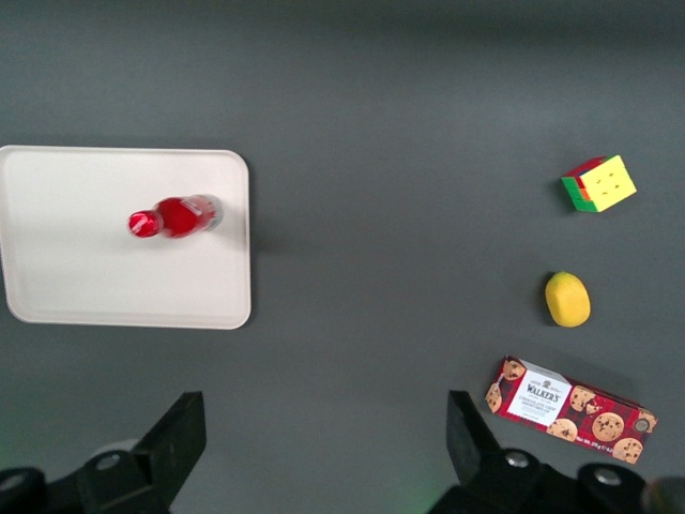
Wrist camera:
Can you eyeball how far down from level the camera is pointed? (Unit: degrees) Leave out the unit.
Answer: 80
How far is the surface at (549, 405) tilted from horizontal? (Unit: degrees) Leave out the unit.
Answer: 1
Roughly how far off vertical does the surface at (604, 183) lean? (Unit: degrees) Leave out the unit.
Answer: 85
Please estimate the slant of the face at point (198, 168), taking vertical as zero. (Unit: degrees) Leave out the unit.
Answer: 89
